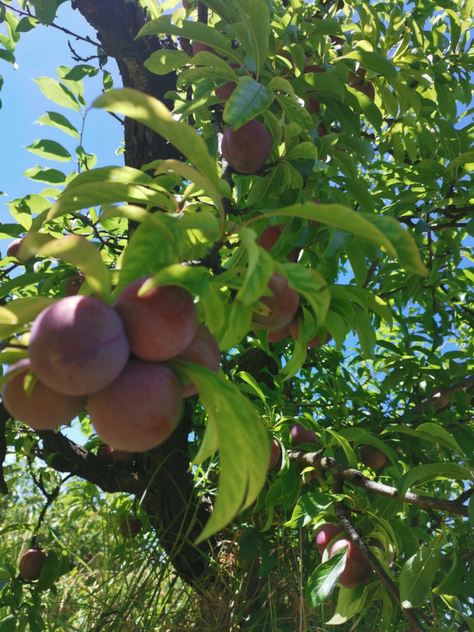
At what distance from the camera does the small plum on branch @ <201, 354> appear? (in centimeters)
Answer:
about 37.1 cm
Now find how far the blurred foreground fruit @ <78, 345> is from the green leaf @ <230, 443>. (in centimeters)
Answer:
about 9.0 cm
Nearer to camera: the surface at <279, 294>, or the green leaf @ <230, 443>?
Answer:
the green leaf @ <230, 443>
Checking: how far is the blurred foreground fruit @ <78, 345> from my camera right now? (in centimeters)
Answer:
about 32.0 cm
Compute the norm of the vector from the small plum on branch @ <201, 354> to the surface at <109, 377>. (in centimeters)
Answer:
about 6.1 cm
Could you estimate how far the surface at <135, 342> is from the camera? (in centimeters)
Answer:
about 34.2 cm
